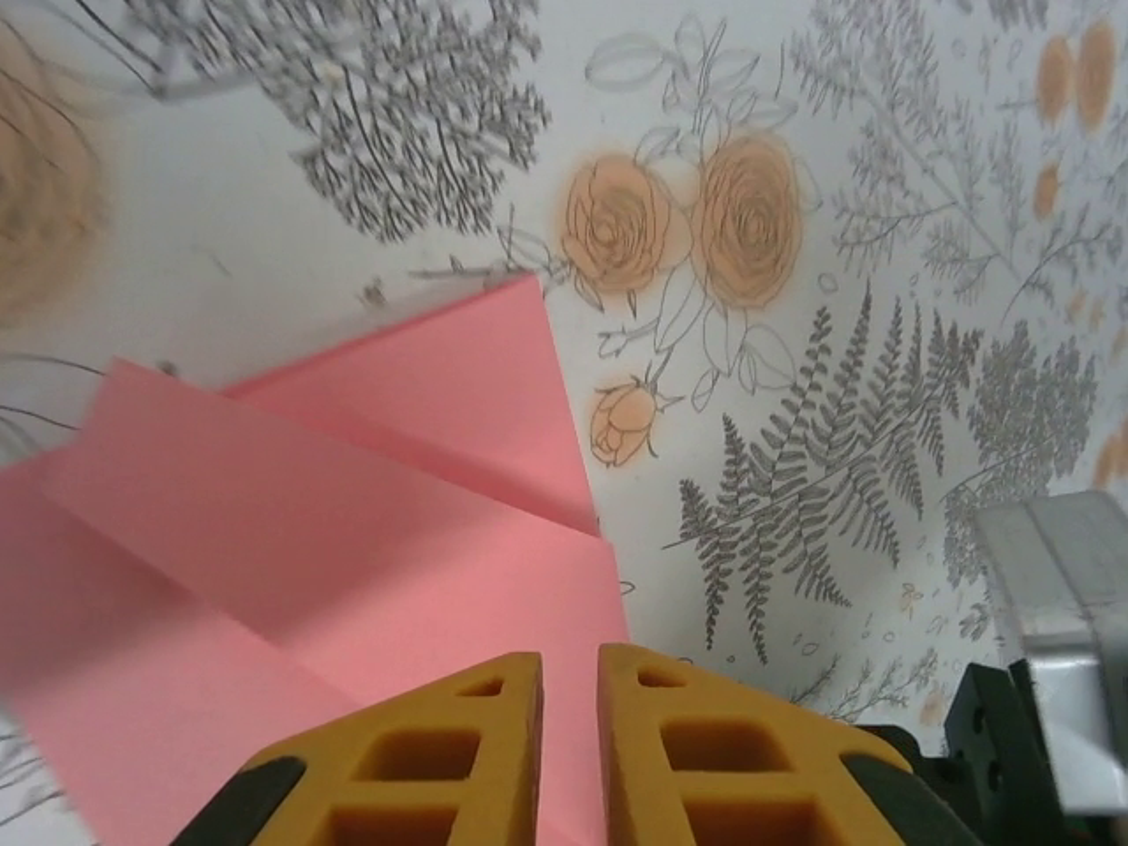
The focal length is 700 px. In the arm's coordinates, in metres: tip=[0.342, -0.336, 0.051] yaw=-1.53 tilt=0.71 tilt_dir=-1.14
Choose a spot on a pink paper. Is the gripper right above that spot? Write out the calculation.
Pink paper: at (393, 577)
Going straight down, the gripper lands at: (433, 587)
Error right in the image ~ -0.007 m
Error up in the image ~ 0.004 m
Image right, in the arm's axes = (cos(yaw), sin(yaw)) = (cos(-1.53), sin(-1.53)) = (0.041, -0.999)
Image up, in the arm's axes = (-sin(yaw), cos(yaw)) = (0.999, 0.041)
Move = error right * image right + error up * image up = -0.007 * (0.041, -0.999) + 0.004 * (0.999, 0.041) = (0.004, 0.007) m
New position = tip + move = (0.342, -0.336) + (0.004, 0.007) = (0.346, -0.329) m
Length of the move = sqrt(0.004**2 + 0.007**2) = 0.008 m
Lined up (within 0.02 m)? 0.008 < 0.02, so yes
